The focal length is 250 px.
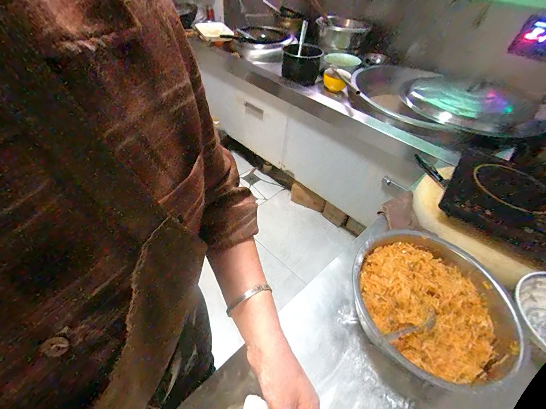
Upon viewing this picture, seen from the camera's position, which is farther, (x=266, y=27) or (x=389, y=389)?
(x=266, y=27)

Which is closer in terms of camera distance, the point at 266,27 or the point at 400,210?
the point at 400,210

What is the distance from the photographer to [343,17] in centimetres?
177.7

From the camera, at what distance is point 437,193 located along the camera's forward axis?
749 mm

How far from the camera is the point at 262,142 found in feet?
5.95

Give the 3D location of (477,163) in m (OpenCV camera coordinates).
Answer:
(0.639, -0.129, 0.790)

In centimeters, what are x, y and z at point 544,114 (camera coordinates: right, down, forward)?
(113.3, -37.6, 105.3)

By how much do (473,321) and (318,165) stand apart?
3.917ft

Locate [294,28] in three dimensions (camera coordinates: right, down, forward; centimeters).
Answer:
(15.9, -132.1, 189.1)

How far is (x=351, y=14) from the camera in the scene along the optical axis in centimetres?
186.8

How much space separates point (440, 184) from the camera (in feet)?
2.53

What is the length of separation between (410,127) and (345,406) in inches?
47.48

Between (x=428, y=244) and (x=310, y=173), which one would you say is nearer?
(x=428, y=244)

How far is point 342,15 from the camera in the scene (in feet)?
6.00

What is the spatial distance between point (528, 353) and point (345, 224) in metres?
1.24

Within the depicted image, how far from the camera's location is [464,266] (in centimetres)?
53.4

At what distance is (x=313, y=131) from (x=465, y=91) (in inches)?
31.78

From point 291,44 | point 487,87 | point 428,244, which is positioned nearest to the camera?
point 428,244

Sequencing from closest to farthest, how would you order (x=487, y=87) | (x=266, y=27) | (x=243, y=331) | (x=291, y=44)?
1. (x=243, y=331)
2. (x=487, y=87)
3. (x=291, y=44)
4. (x=266, y=27)

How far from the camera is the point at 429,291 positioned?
49.0cm

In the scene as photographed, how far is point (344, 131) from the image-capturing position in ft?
4.24

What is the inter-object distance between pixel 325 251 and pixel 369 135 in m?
0.88

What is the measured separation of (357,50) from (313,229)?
1.32m
